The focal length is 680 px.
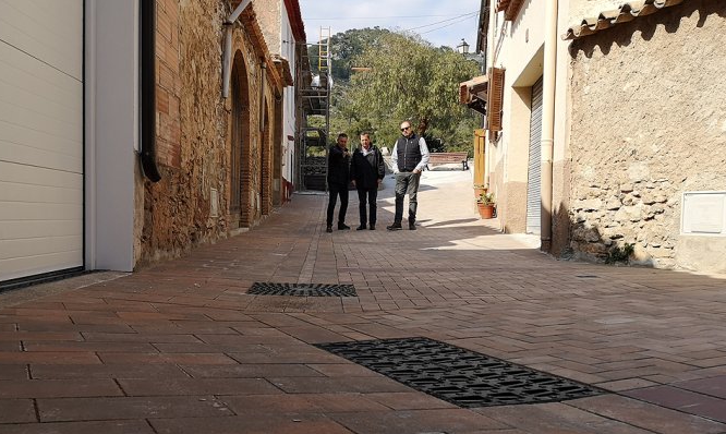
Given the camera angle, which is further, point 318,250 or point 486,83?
point 486,83

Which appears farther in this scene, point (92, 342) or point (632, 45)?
point (632, 45)

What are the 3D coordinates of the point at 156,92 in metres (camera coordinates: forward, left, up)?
(6.17, 1.90, 1.15)

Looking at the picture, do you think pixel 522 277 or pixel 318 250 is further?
pixel 318 250

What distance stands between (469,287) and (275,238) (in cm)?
572

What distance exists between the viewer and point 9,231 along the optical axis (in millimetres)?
4353

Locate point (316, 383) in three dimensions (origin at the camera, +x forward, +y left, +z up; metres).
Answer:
(2.71, 0.18, -0.66)

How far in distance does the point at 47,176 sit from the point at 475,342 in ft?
10.8

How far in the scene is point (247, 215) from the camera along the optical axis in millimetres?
13191

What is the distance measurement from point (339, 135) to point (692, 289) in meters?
8.03

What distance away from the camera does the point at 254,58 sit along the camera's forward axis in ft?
45.7

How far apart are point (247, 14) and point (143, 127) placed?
630cm

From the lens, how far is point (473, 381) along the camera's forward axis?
114 inches

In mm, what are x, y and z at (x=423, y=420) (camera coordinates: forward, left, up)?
(2308, -202, -682)

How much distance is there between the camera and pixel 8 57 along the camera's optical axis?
4.29 metres

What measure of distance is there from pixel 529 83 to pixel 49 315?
403 inches

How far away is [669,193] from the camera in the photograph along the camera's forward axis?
719 cm

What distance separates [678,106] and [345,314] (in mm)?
4560

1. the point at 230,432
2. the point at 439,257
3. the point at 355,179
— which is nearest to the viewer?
the point at 230,432

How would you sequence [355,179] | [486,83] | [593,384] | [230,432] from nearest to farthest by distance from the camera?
[230,432] → [593,384] → [355,179] → [486,83]

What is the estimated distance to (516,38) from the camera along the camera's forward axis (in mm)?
12599

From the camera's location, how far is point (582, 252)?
26.3 feet

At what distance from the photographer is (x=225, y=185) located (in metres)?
10.8
